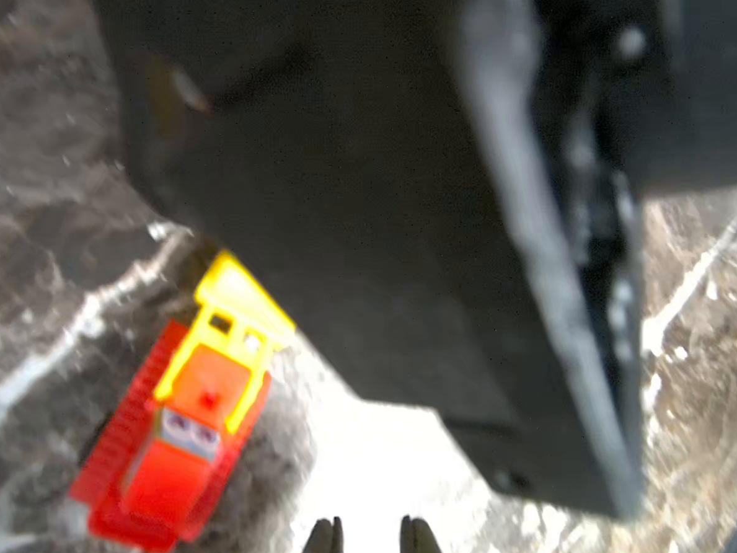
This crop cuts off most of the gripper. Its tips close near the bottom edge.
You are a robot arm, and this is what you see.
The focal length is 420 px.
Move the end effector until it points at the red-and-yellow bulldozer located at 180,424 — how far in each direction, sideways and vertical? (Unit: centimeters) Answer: left by 4.1 cm / up by 2.5 cm
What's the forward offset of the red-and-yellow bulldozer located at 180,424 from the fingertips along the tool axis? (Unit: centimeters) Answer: 0.6 cm
